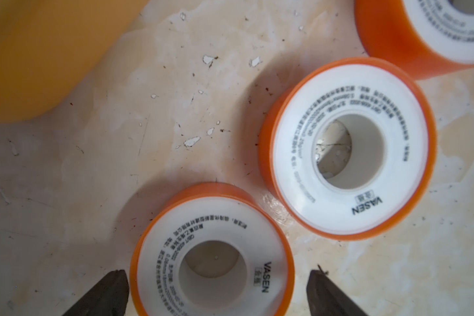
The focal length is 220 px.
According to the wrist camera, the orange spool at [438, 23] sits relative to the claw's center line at 9.4 centimetres up.
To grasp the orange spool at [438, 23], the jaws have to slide right.
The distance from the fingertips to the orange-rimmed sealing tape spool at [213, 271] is 2.3 centimetres.
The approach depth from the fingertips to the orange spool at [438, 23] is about 3.8 centimetres.
